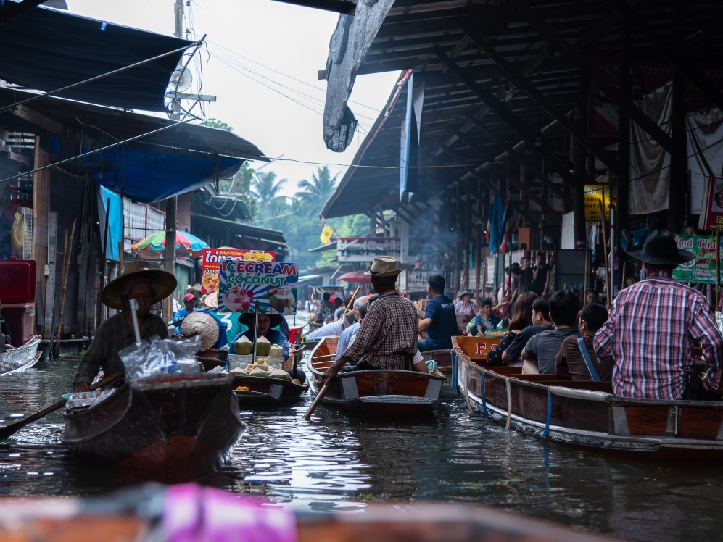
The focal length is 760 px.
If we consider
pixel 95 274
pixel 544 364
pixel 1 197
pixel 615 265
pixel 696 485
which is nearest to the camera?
pixel 696 485

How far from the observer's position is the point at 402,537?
0.93 m

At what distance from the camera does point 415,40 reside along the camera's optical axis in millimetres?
11837

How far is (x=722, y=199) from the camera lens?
329 inches

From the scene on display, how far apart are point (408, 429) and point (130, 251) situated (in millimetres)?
14540

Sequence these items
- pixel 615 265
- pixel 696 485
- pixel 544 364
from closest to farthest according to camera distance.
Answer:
pixel 696 485 → pixel 544 364 → pixel 615 265

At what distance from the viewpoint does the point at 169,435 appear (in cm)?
467

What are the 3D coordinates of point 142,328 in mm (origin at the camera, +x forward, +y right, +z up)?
(6304, -1807, -476)

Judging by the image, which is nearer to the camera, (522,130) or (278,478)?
(278,478)

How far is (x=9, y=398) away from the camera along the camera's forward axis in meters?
9.78

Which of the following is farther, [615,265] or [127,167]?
[127,167]

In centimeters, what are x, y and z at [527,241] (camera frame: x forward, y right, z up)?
(1758, 389, 69)

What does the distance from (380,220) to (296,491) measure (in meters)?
27.7

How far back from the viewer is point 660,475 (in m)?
5.44

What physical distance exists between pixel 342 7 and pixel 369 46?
81 cm

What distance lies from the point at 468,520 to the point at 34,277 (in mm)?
13686

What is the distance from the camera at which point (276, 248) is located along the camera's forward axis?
39706mm

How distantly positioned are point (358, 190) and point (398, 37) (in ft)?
45.6

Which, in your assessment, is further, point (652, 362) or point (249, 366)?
point (249, 366)

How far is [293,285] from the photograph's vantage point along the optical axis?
1007cm

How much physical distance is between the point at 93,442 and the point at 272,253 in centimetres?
1785

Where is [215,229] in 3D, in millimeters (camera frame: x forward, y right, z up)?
(33741, -6455, 1850)

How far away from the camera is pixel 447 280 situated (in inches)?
1204
